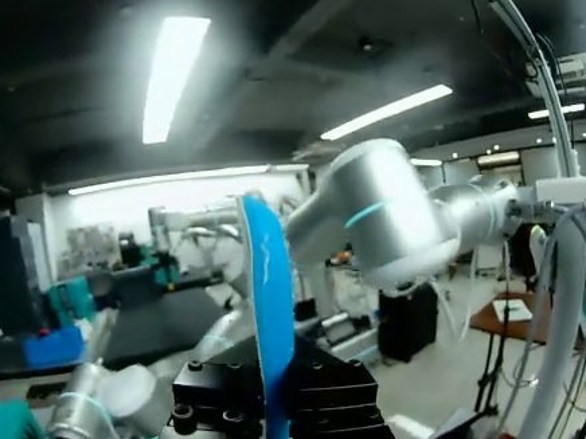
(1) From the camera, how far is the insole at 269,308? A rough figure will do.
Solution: 0.1 metres
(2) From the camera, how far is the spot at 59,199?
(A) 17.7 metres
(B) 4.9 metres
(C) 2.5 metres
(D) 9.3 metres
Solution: B
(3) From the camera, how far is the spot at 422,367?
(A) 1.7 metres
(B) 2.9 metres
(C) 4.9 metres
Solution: A
